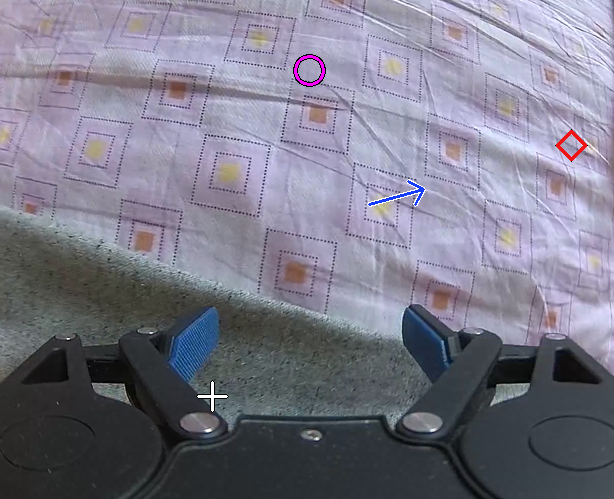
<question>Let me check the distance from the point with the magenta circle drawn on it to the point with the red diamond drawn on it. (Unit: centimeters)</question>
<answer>20.4</answer>
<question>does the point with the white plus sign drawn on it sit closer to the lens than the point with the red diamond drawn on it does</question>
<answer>Yes.</answer>
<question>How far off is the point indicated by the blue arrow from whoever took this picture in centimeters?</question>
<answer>21.9</answer>
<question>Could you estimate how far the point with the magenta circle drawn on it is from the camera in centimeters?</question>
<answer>21.8</answer>
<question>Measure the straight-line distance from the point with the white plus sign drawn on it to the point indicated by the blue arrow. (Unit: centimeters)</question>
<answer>17.1</answer>
